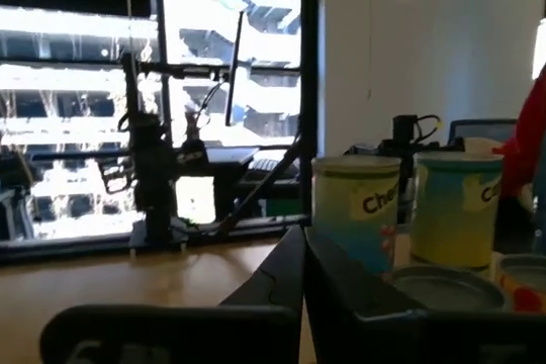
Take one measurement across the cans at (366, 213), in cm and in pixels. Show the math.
Real size ≈ 6.2 cm
Edge pixels: (314, 210), (396, 215)
Apparent size = √((396 - 314)² + (215 - 210)²) = 82 px
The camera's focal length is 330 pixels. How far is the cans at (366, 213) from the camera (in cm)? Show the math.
Depth = focal length · real size / apparent size = 330 · 6.2 / 82 = 25.0 cm
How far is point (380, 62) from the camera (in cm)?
317.0
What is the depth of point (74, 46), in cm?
280.4
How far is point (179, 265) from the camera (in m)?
0.657
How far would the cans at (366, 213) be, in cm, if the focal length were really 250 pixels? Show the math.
Depth = focal length · real size / apparent size = 250 · 6.2 / 82 = 18.9 cm
